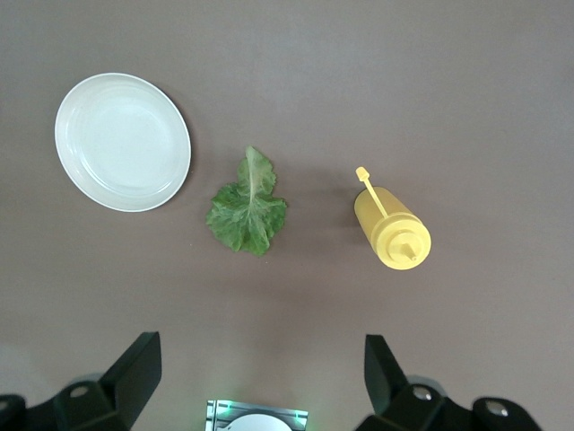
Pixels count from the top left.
I'm about to grab the leaf. How wide is it? Use cm. A rough figure will do. Reply in plain English.
About 11 centimetres, judging by the image.
How do the leaf and the bottle compare, which is closer to the camera? Reply in plain English.
The bottle is closer to the camera.
how wide would u say the cream plate is
Use cm. A rough figure will do. Reply in plain English.
20 centimetres or so.
please estimate depth for the cream plate
Use cm. A rough figure will do. Reply in plain English.
Somewhere near 52 centimetres.
